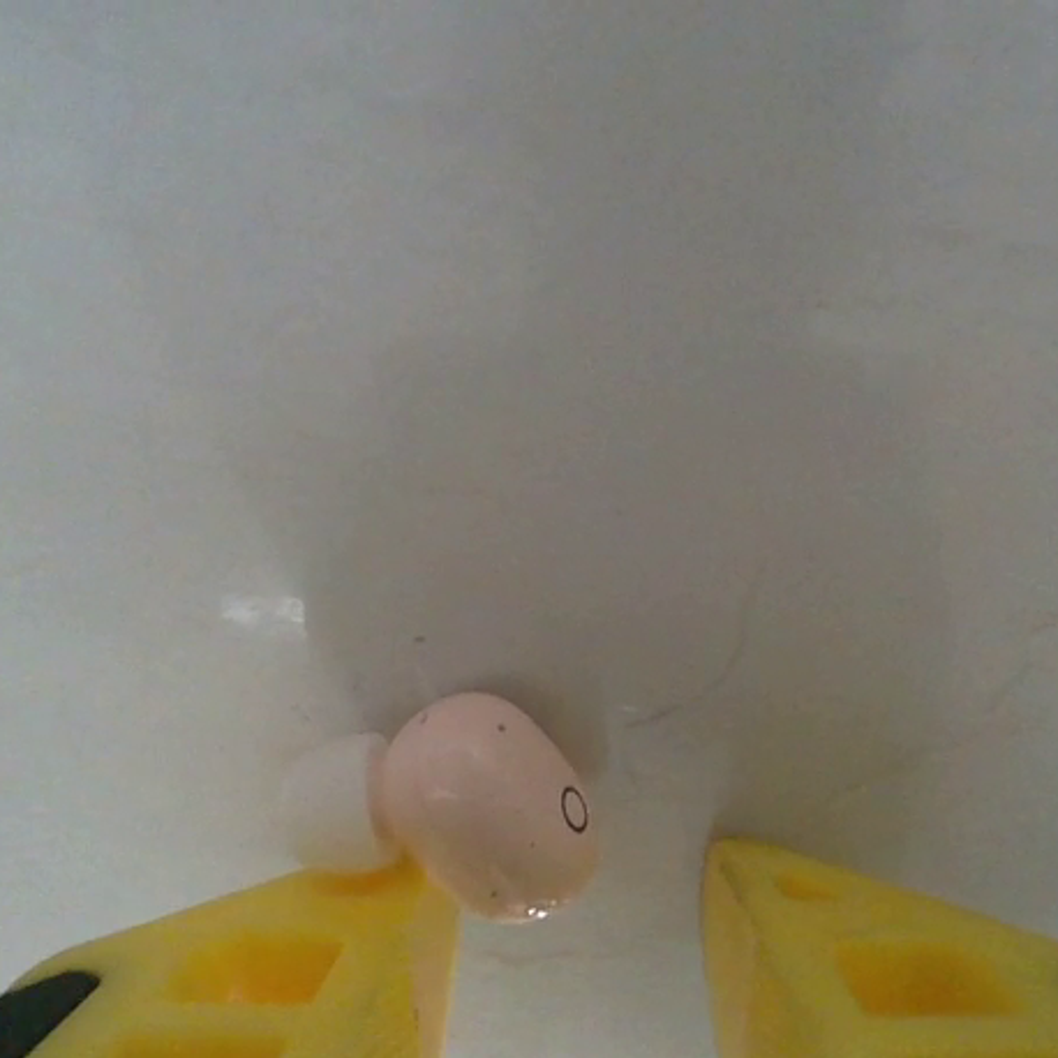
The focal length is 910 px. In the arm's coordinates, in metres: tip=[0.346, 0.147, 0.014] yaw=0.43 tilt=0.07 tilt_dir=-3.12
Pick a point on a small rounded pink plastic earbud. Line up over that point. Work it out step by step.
Small rounded pink plastic earbud: at (495, 805)
Where the gripper would land: (583, 878)
Error right in the picture ≈ -0.006 m
Error up in the picture ≈ 0.019 m
Picture right, in the arm's axes = (cos(yaw), sin(yaw)) = (cos(0.43), sin(0.43)) = (0.909, 0.417)
Picture up, in the arm's axes = (-sin(yaw), cos(yaw)) = (-0.417, 0.909)
Move = error right · picture right + error up · picture up = -0.006 · (0.909, 0.417) + 0.019 · (-0.417, 0.909) = (-0.013, 0.015) m
New position = tip + move = (0.346, 0.147) + (-0.013, 0.015) = (0.333, 0.162) m
Length of the move = √((-0.013)² + 0.015²) = 0.01985 m
Already lined up (within 0.02 m)? 0.01985 < 0.02, so yes
